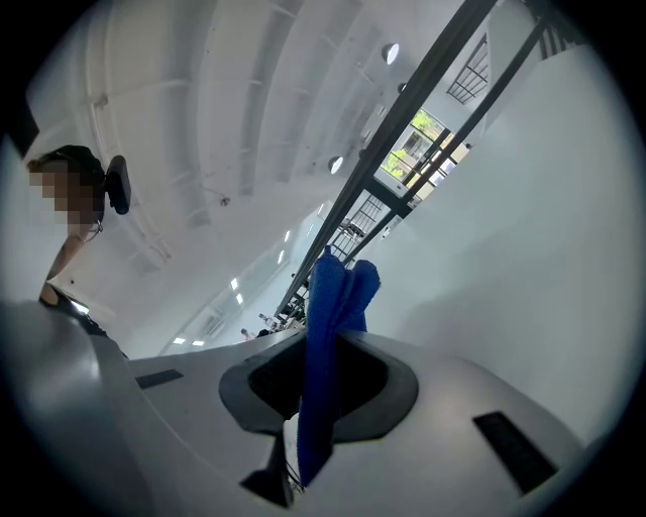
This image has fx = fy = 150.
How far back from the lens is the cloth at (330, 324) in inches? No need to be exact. 4
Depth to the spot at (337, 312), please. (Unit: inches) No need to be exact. 4
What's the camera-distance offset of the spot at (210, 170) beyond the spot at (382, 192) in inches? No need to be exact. 77
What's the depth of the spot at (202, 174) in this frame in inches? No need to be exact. 97
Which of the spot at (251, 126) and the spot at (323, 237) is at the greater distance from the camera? spot at (251, 126)
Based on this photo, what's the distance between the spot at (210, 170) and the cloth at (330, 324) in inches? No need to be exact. 157
